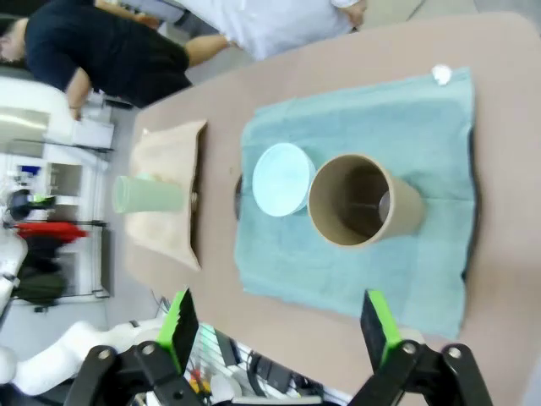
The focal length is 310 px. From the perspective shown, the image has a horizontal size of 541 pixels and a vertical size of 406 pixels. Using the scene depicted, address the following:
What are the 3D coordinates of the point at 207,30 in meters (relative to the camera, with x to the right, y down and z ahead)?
(-0.583, -1.548, 2.296)

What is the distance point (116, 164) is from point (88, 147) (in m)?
0.55

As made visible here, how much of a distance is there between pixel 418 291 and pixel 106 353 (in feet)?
1.18

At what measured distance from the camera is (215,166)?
659 mm

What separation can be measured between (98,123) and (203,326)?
373.6cm

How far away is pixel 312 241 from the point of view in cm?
47.4

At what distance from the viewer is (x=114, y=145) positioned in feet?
11.83

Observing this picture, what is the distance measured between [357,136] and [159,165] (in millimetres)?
606

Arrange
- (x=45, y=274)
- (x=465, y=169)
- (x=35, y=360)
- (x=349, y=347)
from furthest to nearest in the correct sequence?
1. (x=45, y=274)
2. (x=35, y=360)
3. (x=349, y=347)
4. (x=465, y=169)

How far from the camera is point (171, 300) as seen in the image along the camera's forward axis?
0.79m

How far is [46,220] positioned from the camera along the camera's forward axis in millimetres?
3222

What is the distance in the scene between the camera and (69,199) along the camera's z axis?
3.49m

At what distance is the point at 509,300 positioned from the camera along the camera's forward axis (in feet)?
0.93

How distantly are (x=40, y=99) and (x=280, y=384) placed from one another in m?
4.23

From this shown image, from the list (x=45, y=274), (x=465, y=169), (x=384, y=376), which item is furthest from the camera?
(x=45, y=274)

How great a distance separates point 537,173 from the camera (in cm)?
26.6

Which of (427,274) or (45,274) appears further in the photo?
(45,274)

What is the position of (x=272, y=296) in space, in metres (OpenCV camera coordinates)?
(-0.004, 0.153, 0.531)

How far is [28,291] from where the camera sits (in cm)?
283.5

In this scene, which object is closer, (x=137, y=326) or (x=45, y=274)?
(x=137, y=326)

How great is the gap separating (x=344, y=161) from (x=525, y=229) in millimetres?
240

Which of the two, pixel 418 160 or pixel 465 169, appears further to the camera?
pixel 418 160

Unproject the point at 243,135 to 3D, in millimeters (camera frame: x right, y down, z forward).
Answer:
(-60, -141, 568)
